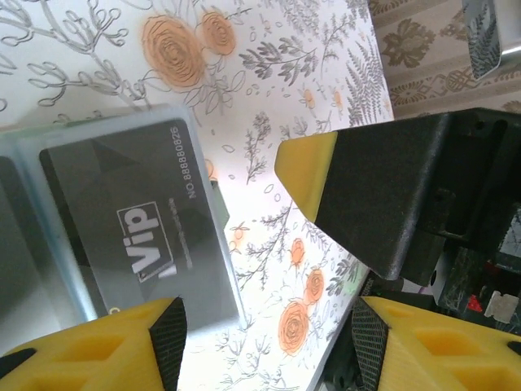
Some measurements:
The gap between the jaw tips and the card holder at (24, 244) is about 8.8 cm.
